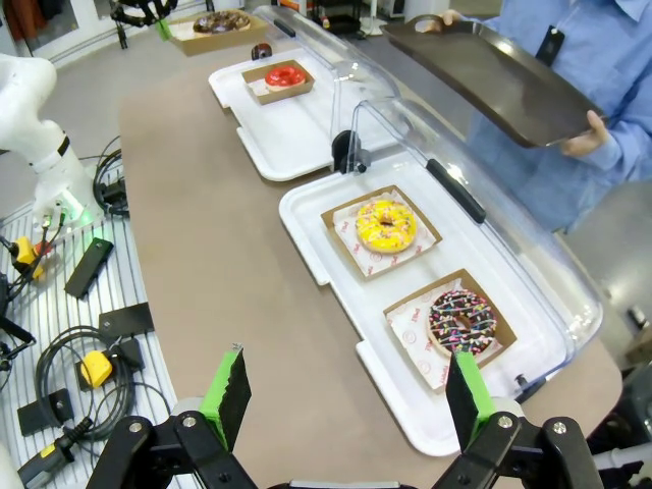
Prompt: Please report the distance between the lens and point (x=586, y=136).
[a] 587 mm [b] 291 mm [c] 413 mm
Response: [c] 413 mm

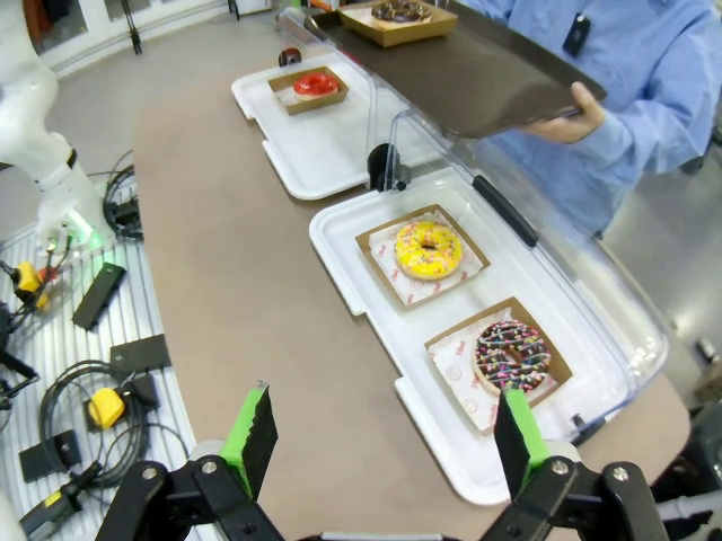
Prompt: Please report the distance between the lens and point (x=161, y=331).
[a] 458 mm [b] 672 mm [c] 986 mm [d] 312 mm
Response: [b] 672 mm

